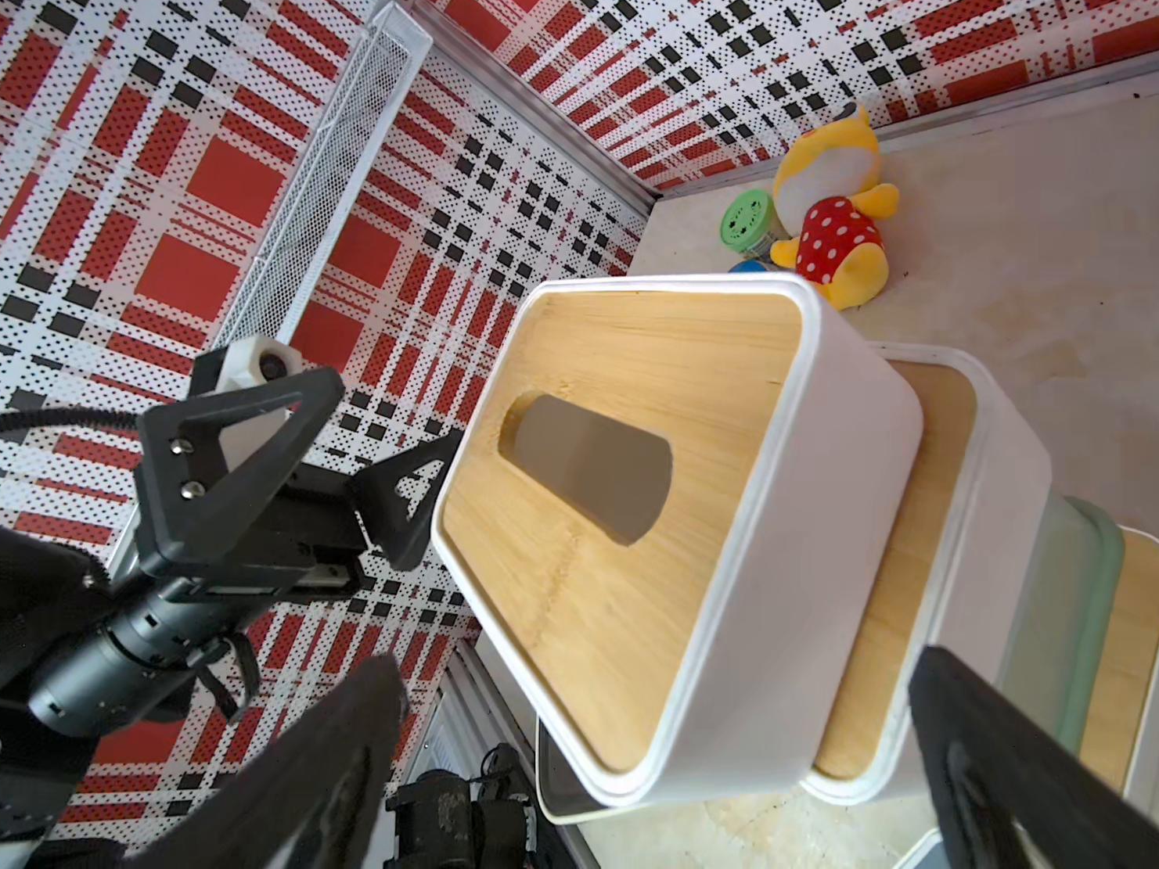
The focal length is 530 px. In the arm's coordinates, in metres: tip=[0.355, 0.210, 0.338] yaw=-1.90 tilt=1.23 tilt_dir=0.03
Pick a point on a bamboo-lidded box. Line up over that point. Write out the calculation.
Bamboo-lidded box: pixel (667, 502)
Going straight down, the gripper lands at: (745, 708)
Error right in the picture ~ -0.012 m
Error up in the picture ~ 0.044 m
Picture right, in the arm's axes = (cos(yaw), sin(yaw)) = (cos(-1.90), sin(-1.90)) = (-0.323, -0.946)
Picture up, in the arm's axes = (-sin(yaw), cos(yaw)) = (0.946, -0.323)
Move = error right * picture right + error up * picture up = -0.012 * (-0.323, -0.946) + 0.044 * (0.946, -0.323) = (0.045, -0.003) m
Target = tip + move = (0.355, 0.210) + (0.045, -0.003) = (0.400, 0.207) m
Length of the move = sqrt(0.045**2 + (-0.003)**2) = 0.045 m
Lined up before moving (within 0.02 m)? 0.045 >= 0.02, so no
